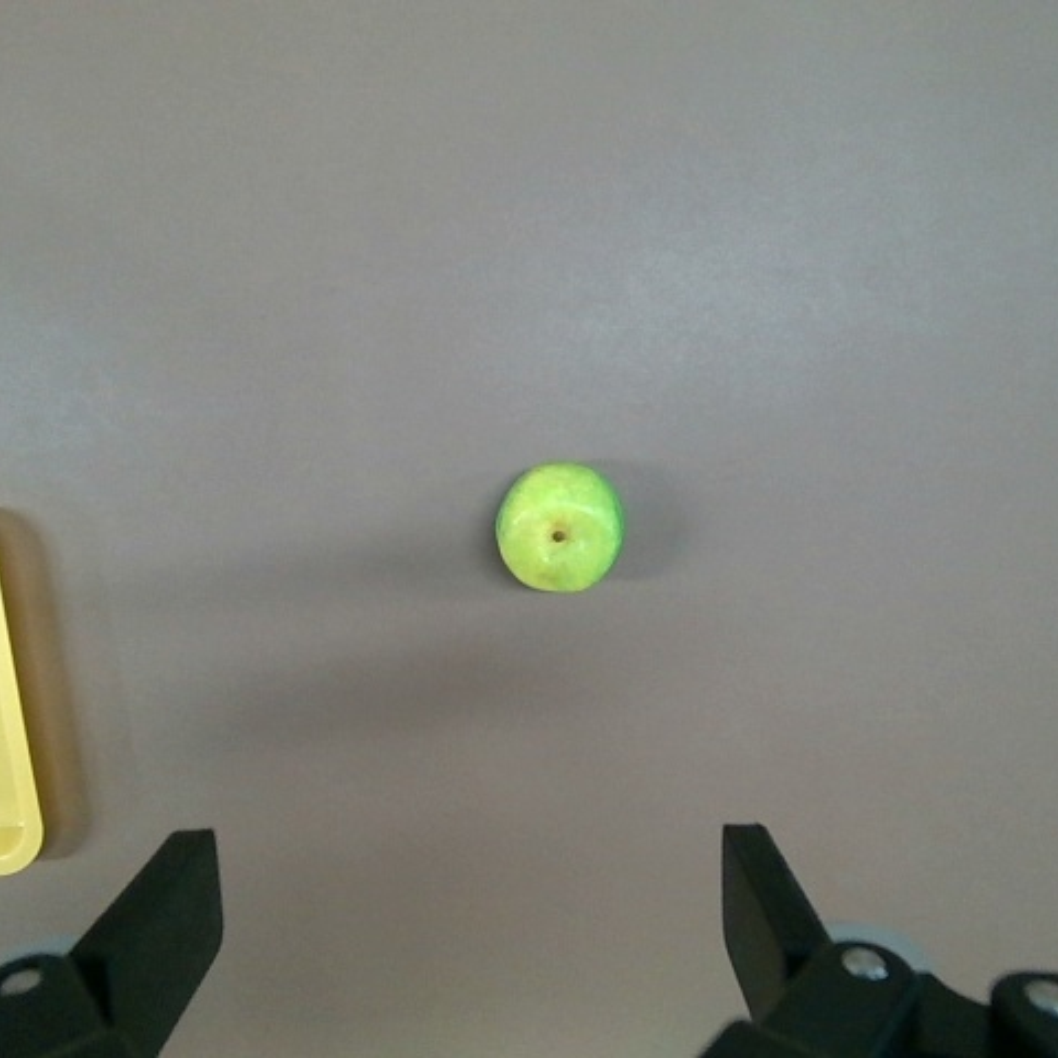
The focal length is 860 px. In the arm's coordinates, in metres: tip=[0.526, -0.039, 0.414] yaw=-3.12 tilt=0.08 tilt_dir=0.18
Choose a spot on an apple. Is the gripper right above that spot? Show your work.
Apple: at (560, 527)
Spot straight below the gripper: (552, 556)
Offset right in the picture ≈ 0.004 m
Offset up in the picture ≈ 0.017 m
Picture right, in the arm's axes = (cos(yaw), sin(yaw)) = (cos(-3.12), sin(-3.12)) = (-1.000, -0.022)
Picture up, in the arm's axes = (-sin(yaw), cos(yaw)) = (0.022, -1.000)
Move = offset right * picture right + offset up * picture up = 0.004 * (-1.000, -0.022) + 0.017 * (0.022, -1.000) = (-0.004, -0.017) m
New position = tip + move = (0.526, -0.039) + (-0.004, -0.017) = (0.522, -0.056) m
Distance to move = sqrt((-0.004)^2 + (-0.017)^2) = 0.017 m
Lined up (within 0.02 m)? 0.017 < 0.02, so yes
